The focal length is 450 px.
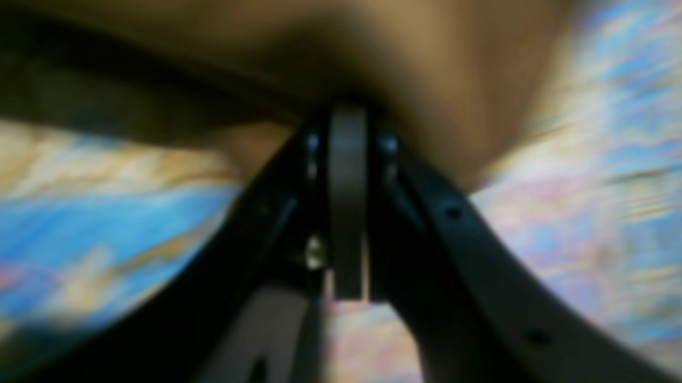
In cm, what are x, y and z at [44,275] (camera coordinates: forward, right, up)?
(11.4, -7.3, -2.1)

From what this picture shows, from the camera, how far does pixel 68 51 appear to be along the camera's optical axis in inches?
4.62

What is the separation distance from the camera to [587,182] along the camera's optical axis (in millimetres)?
235

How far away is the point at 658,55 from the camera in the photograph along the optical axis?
29.4 centimetres

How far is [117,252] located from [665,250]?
29.5 centimetres

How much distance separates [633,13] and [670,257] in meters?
0.156

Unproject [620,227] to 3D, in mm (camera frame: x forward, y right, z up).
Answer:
(247, 154, -20)

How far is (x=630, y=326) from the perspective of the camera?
0.786ft

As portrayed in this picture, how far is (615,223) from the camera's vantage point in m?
0.244

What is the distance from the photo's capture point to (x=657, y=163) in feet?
0.911

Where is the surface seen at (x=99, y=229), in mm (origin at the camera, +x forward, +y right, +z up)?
(121, -63, -10)

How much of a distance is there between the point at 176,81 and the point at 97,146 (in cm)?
2.7

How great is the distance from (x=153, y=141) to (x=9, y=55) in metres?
0.039

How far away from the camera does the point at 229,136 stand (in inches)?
5.25

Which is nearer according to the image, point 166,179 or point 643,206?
point 166,179

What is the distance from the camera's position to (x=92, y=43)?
11.8cm

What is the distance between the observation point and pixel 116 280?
122 millimetres

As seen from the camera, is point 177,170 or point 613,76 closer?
point 177,170

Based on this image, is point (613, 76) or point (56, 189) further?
point (613, 76)

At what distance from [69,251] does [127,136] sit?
0.033 meters

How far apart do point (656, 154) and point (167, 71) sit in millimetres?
290
